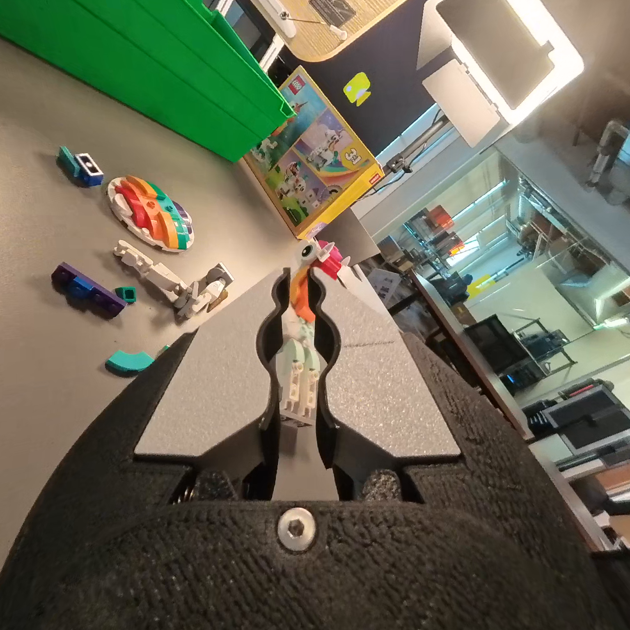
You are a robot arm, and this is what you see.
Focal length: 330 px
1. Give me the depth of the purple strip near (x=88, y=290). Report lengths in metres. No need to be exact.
0.14 m
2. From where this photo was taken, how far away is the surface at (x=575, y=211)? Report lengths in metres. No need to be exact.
4.27 m
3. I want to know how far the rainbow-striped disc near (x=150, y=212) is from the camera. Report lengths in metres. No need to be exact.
0.21 m
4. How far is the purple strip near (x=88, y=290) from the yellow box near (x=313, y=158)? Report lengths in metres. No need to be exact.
0.37 m
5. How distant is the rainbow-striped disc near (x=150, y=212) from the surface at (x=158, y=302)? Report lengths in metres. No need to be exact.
0.07 m
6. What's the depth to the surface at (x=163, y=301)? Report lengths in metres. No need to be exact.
0.19 m
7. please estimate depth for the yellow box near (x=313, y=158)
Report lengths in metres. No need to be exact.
0.44 m
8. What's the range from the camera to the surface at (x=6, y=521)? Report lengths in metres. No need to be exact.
0.09 m
